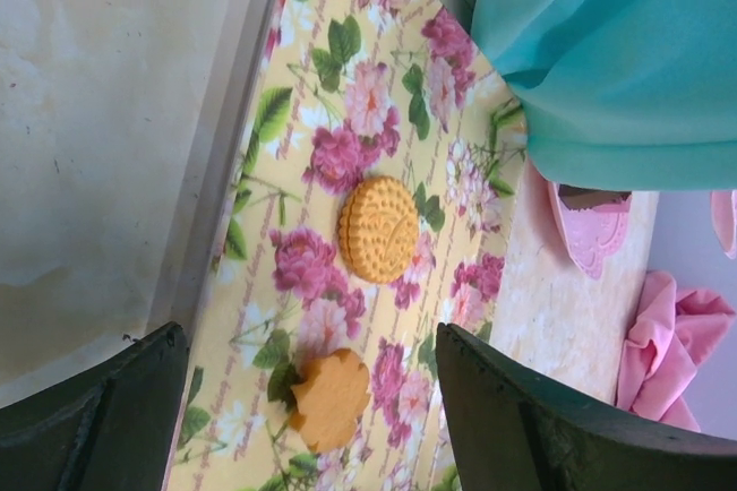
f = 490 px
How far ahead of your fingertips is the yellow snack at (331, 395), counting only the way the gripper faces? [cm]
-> 0.9 cm.
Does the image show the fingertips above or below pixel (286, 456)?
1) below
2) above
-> 2
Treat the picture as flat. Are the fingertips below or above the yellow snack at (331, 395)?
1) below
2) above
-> 2
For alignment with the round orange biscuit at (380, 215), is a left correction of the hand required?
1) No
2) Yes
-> 1
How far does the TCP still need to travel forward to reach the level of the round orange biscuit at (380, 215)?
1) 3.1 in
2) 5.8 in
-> 1
